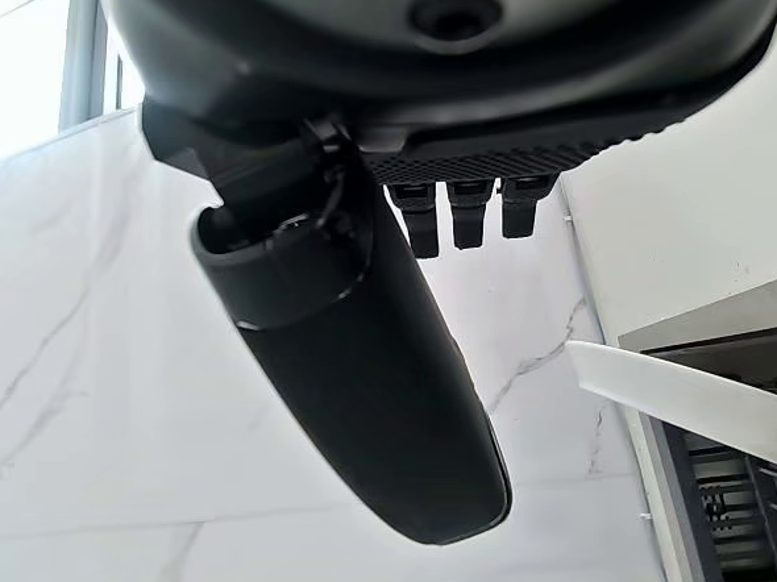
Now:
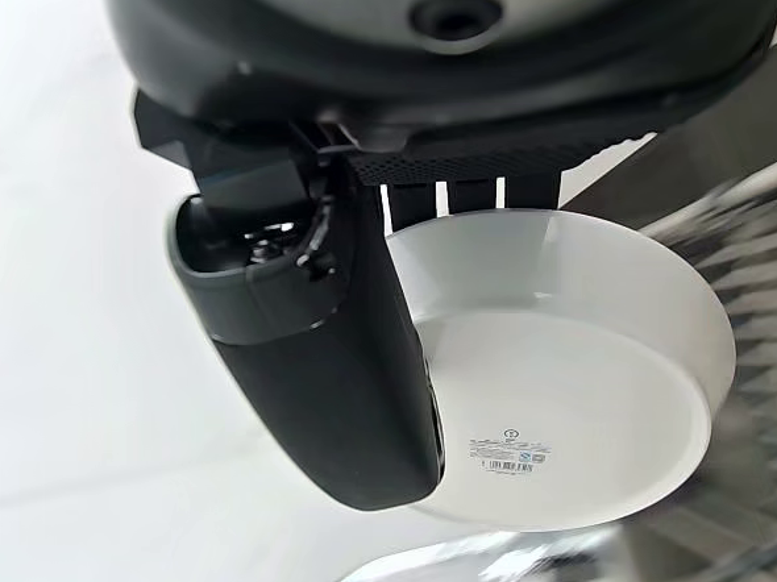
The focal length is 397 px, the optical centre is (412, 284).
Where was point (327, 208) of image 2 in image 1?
on the gripper
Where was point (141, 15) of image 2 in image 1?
on the gripper
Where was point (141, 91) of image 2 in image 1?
on the gripper
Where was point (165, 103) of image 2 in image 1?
on the gripper
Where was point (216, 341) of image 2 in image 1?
on the gripper
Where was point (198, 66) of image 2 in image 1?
on the gripper
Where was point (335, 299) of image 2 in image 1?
on the gripper
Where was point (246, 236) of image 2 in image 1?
on the gripper
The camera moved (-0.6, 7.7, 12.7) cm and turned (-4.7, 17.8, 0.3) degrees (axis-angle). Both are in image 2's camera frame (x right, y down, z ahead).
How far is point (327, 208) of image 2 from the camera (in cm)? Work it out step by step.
In image 1: it moves with the camera, so can't triangulate
Depth by eye ≈ 5.6 cm
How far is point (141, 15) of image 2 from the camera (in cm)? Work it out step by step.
In image 1: it moves with the camera, so can't triangulate
Depth by eye ≈ 4.3 cm
